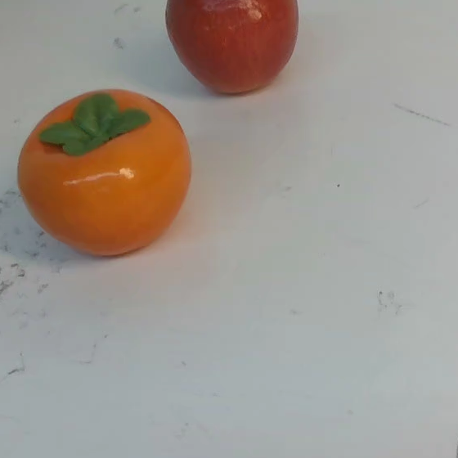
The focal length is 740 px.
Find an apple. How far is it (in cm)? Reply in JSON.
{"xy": [231, 33], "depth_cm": 42.5}
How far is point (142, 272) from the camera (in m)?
0.357
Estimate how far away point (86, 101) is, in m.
0.361
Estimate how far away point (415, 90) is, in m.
0.440
